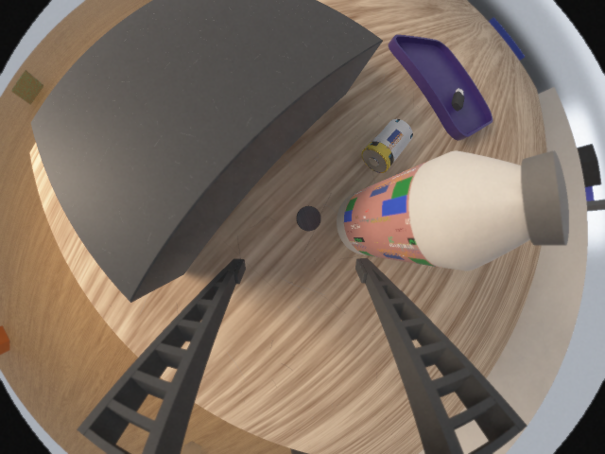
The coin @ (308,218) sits 158 millimeters from the camera.
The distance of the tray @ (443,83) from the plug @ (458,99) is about 40 millimeters.
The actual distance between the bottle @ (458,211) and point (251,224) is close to 130 millimeters.
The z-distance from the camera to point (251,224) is 151 millimeters.
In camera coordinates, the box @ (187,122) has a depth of 73 millimeters.
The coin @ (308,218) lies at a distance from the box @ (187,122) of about 108 millimeters.
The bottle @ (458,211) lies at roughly 57 millimeters from the camera.
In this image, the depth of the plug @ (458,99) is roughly 191 millimeters.
